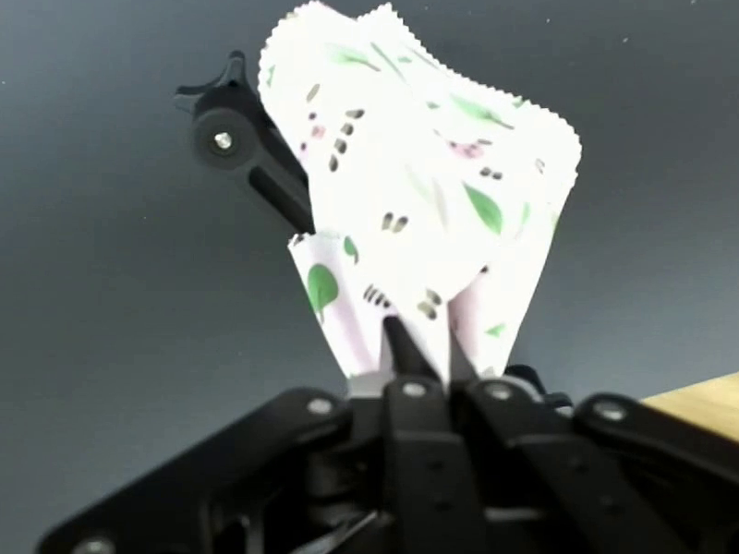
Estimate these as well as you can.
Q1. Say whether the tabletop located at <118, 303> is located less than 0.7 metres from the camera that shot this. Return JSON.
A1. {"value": true}

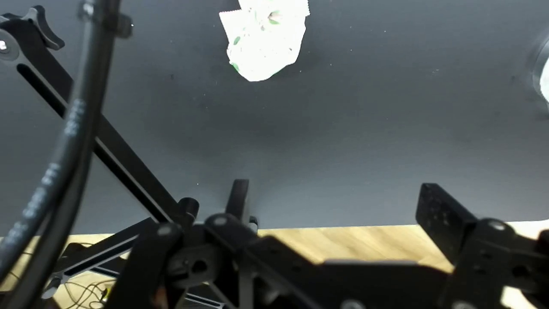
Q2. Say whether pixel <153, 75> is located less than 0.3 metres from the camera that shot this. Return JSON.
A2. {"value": false}

